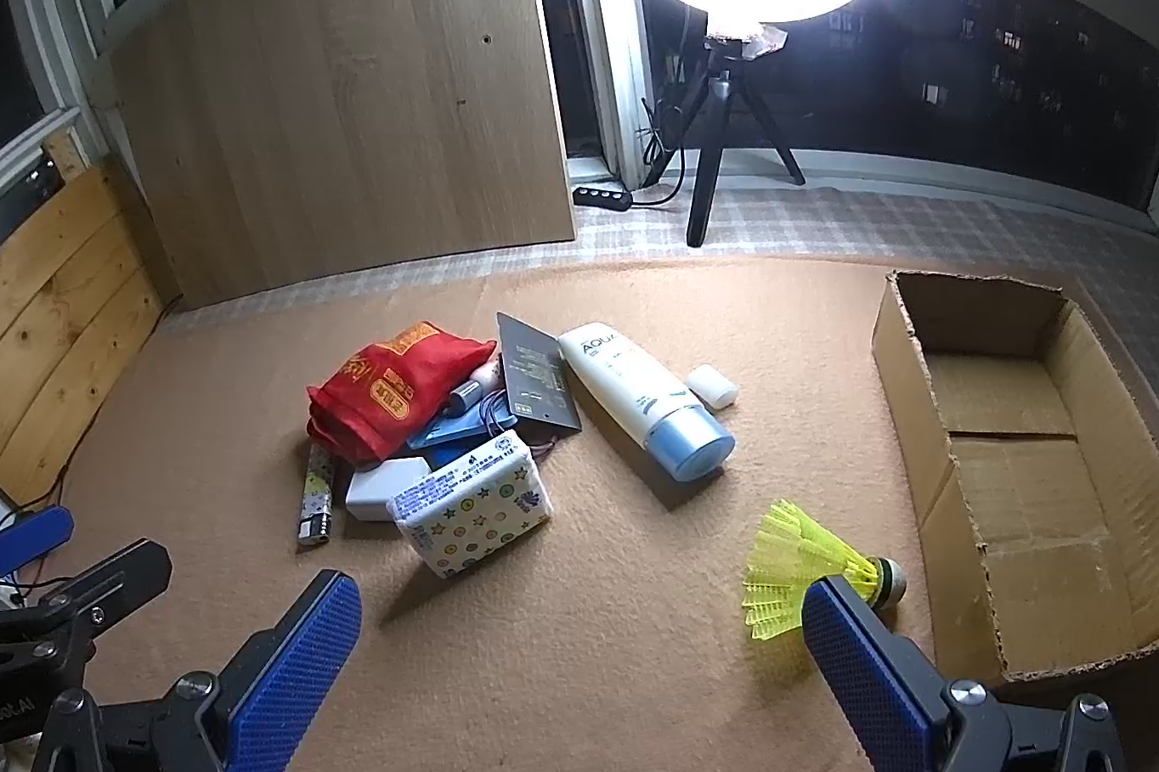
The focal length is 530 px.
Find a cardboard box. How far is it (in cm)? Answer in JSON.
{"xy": [1012, 504], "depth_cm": 23.4}
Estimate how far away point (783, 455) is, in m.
0.295
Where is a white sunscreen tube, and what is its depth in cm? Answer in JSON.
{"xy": [658, 412], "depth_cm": 28.8}
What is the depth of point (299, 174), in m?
0.449
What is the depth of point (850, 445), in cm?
29.0
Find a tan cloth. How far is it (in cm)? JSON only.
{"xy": [555, 741], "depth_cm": 21.1}
